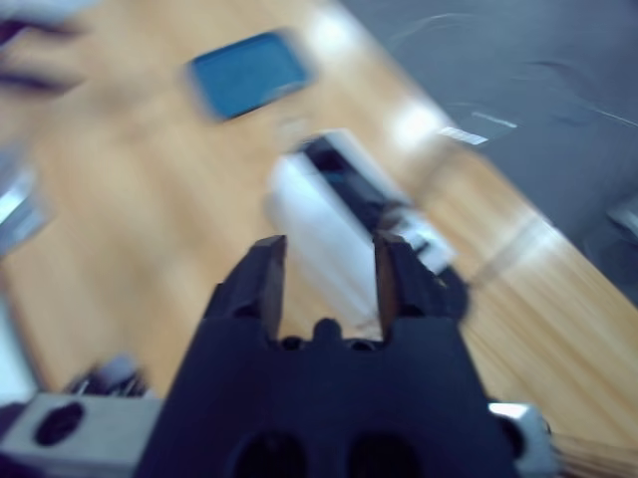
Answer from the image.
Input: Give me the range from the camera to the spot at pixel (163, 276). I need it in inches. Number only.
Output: 18.6
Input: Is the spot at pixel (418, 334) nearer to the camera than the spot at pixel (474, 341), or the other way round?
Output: spot at pixel (418, 334)
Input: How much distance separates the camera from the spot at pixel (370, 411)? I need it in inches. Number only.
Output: 1.8
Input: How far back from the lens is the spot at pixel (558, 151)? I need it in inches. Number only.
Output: 61.7
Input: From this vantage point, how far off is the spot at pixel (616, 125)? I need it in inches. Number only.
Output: 65.6
